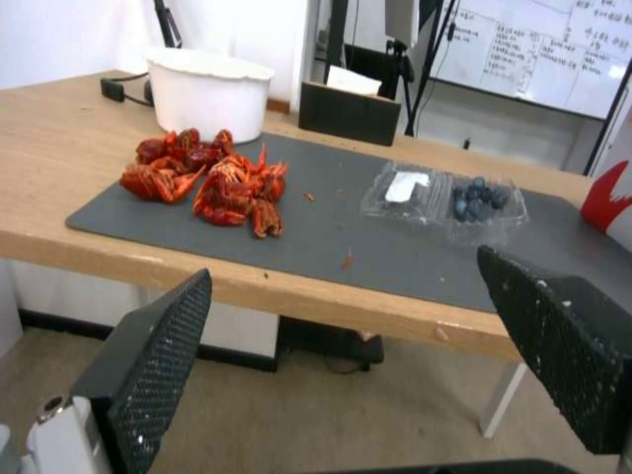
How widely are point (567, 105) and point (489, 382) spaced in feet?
6.813

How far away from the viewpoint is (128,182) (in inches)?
14.08

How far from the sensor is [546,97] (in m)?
2.513

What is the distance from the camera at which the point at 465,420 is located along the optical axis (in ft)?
4.111

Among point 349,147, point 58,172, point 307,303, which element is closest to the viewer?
point 307,303

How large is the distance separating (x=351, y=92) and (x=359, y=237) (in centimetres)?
41.6

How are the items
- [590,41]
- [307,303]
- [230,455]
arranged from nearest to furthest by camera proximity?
[307,303]
[230,455]
[590,41]

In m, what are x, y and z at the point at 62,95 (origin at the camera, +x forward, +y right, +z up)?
(0.619, -0.495, 0.211)

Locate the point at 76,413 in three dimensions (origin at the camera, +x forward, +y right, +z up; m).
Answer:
(0.062, -0.047, -0.026)

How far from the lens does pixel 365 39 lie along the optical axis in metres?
2.637

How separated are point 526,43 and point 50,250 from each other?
302.4 cm

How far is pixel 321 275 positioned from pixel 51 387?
1246 mm

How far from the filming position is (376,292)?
32.1 centimetres

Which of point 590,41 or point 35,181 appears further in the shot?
point 590,41

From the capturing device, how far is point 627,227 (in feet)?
1.692

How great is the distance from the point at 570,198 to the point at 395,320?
2.130ft

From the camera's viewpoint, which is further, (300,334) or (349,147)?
(300,334)

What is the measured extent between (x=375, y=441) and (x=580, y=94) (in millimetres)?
2685

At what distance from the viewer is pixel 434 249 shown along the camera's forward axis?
41.0cm

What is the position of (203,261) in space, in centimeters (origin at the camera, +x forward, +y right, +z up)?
(30.9, -10.9, -1.6)

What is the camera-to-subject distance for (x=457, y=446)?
3.823 ft

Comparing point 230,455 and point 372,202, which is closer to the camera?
point 372,202

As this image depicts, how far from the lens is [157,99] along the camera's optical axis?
546 millimetres
